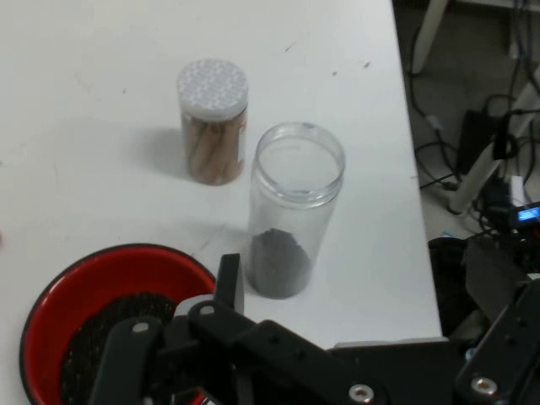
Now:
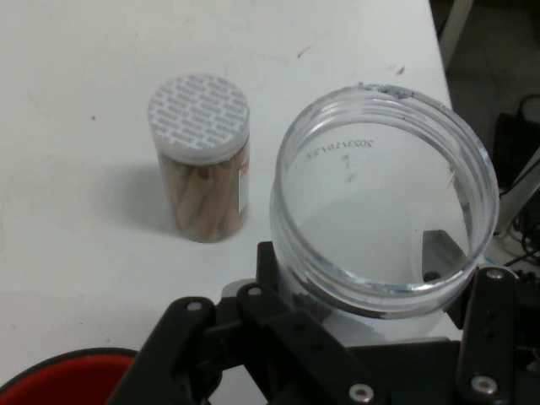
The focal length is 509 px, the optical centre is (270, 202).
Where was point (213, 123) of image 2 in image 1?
[222, 93]
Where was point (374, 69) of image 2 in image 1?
[345, 62]
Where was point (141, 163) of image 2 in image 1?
[162, 127]
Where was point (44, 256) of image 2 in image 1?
[91, 191]
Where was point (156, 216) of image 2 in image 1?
[174, 166]
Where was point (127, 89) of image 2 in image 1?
[151, 70]
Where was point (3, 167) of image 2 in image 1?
[56, 126]
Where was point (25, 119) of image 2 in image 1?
[71, 91]
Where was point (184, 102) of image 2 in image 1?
[202, 78]
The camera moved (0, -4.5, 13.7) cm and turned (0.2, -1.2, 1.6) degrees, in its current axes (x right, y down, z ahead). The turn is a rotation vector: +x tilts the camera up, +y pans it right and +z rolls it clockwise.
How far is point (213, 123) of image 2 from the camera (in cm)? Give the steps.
Match in image 1: (222, 93)
Lens distortion: small
Without the rotation = (222, 93) rotated by (-0.2, 1.2, -1.6) degrees = (230, 96)
Shift in y = 96 - 123 = -27 px
Pixels from centre = 96 - 202 = -106 px
Depth = (focal length * move down - pixels from centre * move ahead) / shift = (509 * (-4.5) - (-106) * 13.7) / (-27) = (-2290.5 - (-1452.2)) / (-27) = -838.3 / (-27) = 31.0 cm
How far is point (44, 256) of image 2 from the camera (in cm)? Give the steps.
Match in image 1: (91, 191)
Lens distortion: small
Without the rotation = (91, 191) rotated by (-0.2, 1.2, -1.6) degrees = (103, 198)
Shift in x = 103 - 44 = 59 px
Pixels from centre = 103 - 270 = -167 px
Depth = (focal length * move right - pixels from centre * move ahead) / shift = (509 * 0 - (-167) * 13.7) / 59 = (0 - (-2287.9)) / 59 = 2287.9 / 59 = 38.8 cm
